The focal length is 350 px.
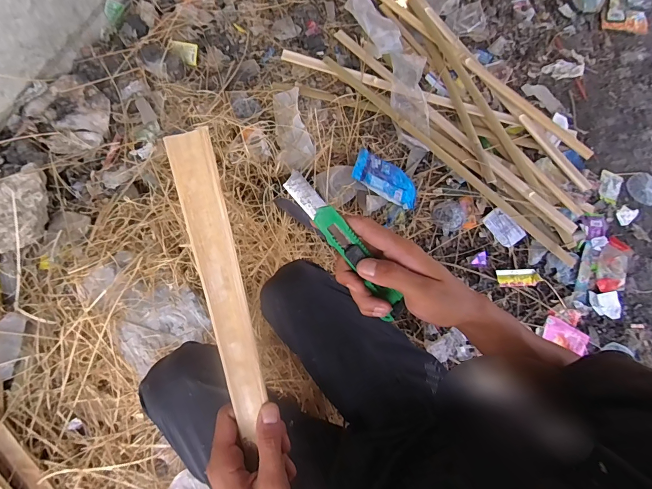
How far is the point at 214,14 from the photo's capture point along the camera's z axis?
3.770 ft

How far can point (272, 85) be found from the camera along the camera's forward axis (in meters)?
1.06

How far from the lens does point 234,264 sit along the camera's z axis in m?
0.30

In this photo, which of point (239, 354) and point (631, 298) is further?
point (631, 298)

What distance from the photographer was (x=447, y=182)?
1.00 meters

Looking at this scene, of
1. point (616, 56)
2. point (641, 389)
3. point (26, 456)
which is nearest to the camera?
point (641, 389)

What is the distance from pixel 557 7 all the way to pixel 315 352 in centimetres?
132.5

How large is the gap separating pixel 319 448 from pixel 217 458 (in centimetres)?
23.3

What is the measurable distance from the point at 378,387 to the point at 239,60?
3.380ft

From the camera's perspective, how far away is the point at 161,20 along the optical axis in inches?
43.77

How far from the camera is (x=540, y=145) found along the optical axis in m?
1.00

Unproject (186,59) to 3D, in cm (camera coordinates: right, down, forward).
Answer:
(-43.1, -57.2, 109.0)

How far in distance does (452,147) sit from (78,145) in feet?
3.34

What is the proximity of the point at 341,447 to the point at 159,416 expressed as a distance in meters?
0.29

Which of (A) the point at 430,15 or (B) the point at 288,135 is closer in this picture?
(B) the point at 288,135

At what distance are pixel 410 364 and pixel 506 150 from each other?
0.75m

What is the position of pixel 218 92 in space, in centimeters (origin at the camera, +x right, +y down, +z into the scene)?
(-32.0, -45.2, 105.1)

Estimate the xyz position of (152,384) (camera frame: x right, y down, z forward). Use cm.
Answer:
(-22.1, 17.9, 45.1)

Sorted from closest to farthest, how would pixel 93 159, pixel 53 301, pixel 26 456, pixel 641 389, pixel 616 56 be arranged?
1. pixel 641 389
2. pixel 26 456
3. pixel 53 301
4. pixel 93 159
5. pixel 616 56

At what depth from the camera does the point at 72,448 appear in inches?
29.44

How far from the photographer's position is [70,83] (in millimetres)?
1018

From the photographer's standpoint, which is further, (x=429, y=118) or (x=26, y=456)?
(x=429, y=118)

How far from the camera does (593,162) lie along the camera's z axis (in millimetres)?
1002
